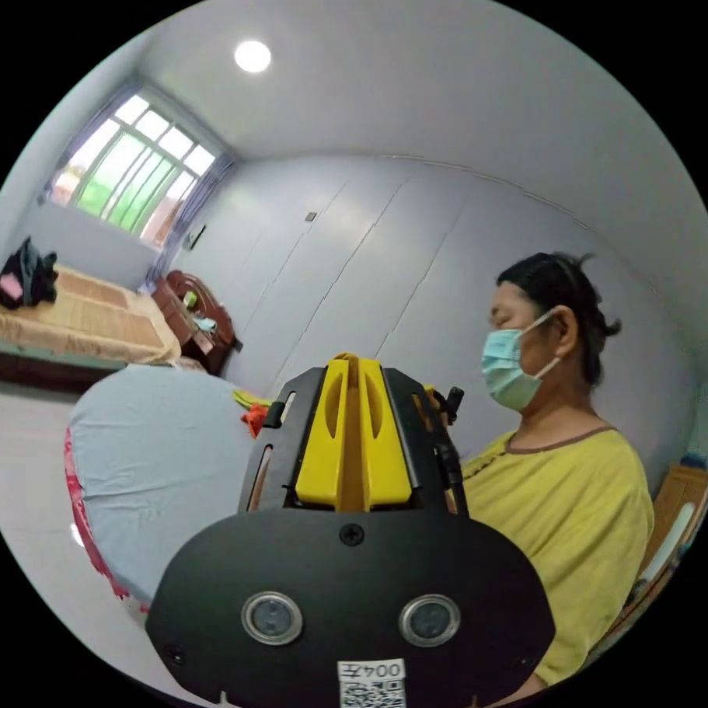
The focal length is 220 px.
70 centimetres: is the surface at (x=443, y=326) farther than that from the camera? yes
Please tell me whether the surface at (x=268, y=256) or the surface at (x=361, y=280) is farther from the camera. the surface at (x=268, y=256)
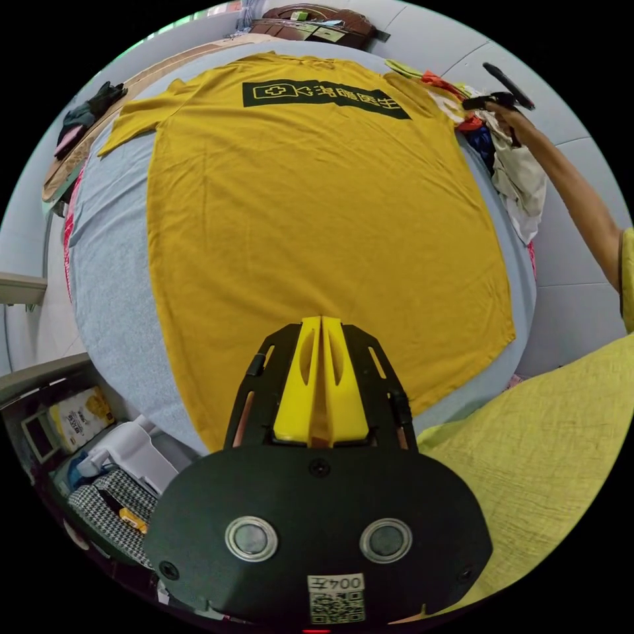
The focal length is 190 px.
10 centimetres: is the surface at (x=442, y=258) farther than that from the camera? yes
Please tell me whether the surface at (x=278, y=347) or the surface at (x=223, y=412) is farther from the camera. the surface at (x=223, y=412)
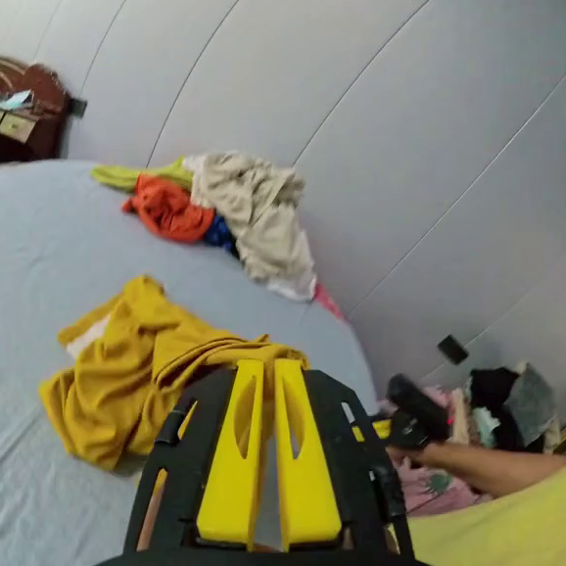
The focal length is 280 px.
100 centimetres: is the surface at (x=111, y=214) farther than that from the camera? no
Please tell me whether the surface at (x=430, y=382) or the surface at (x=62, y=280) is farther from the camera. the surface at (x=430, y=382)
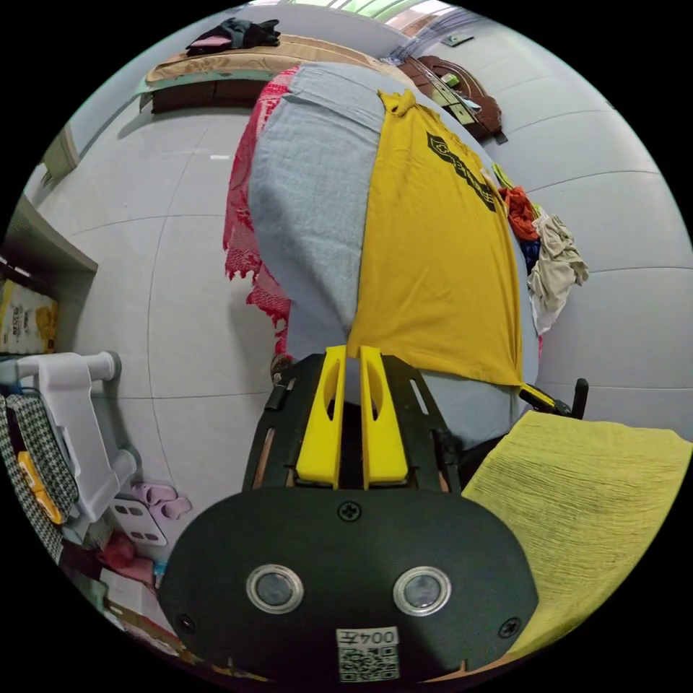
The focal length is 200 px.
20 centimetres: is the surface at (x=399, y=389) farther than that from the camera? no
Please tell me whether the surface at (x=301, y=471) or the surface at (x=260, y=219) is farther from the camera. the surface at (x=260, y=219)
